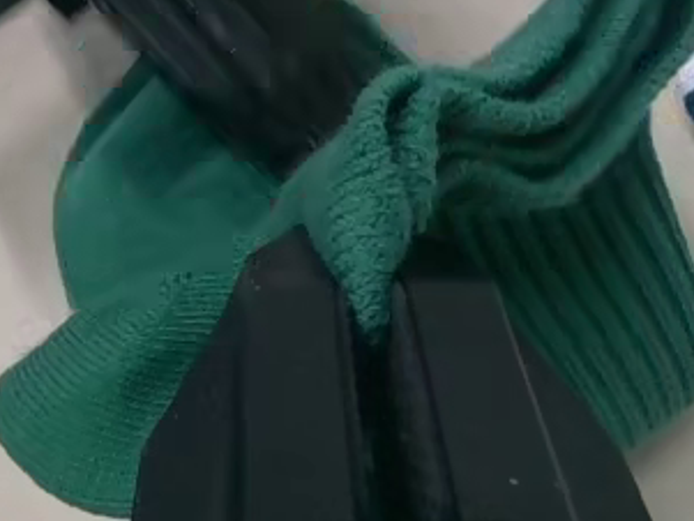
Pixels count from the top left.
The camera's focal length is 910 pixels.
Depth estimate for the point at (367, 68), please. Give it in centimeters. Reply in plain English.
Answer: The range from the camera to the point at (367, 68) is 14.7 centimeters.
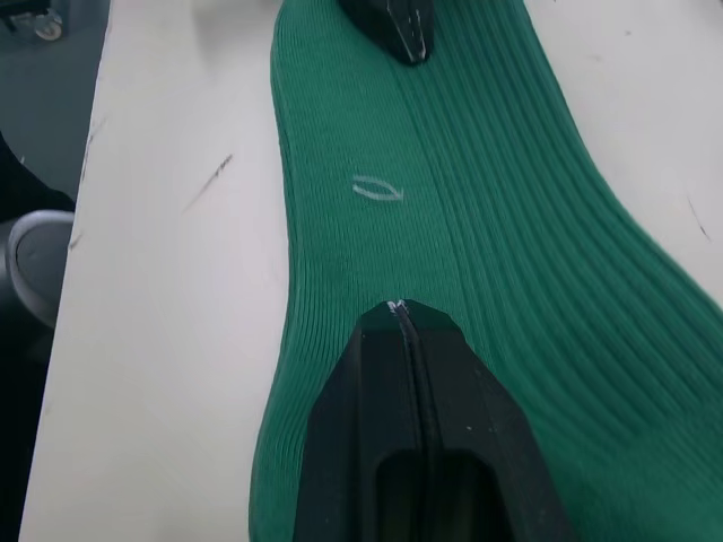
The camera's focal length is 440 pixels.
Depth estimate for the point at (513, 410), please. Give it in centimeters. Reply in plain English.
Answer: The range from the camera to the point at (513, 410) is 6.4 centimeters.
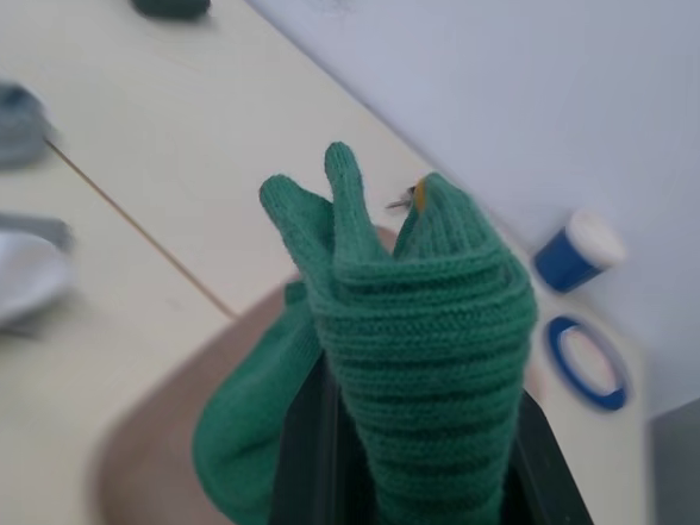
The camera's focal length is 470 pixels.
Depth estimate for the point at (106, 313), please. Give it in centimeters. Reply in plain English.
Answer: The range from the camera to the point at (106, 313) is 28.0 centimeters.
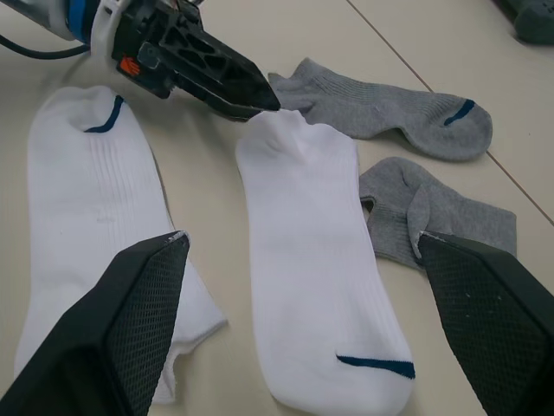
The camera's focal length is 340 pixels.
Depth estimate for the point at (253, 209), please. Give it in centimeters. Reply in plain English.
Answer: The range from the camera to the point at (253, 209) is 23.3 centimeters.
